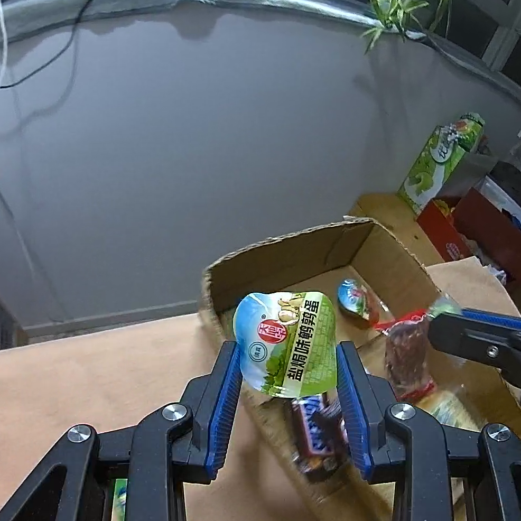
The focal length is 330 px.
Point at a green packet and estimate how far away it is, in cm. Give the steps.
Pixel: (284, 334)
Endpoints: (283, 292), (286, 397)
Size in pixels = √((286 - 283)² + (397 - 292)²) = 105 px
Real size ≈ 3.8 cm
Depth = focal length · real size / size in pixels = 330 · 3.8 / 105 = 11.9 cm
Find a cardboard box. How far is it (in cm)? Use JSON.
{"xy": [310, 260], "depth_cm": 27.2}
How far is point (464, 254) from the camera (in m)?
0.711
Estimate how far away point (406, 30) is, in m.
0.481
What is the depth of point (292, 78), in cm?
50.4
